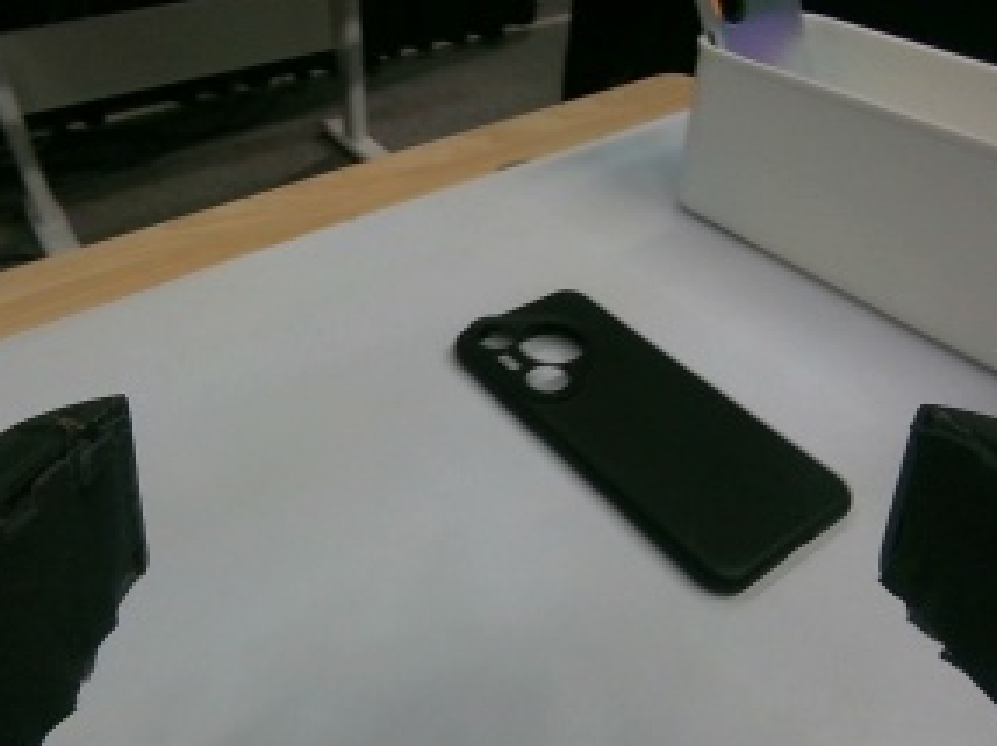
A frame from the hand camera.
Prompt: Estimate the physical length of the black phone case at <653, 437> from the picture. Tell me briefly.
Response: Somewhere around 155 millimetres.

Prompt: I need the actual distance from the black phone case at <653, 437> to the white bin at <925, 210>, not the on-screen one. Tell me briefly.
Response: Roughly 168 millimetres in a straight line.

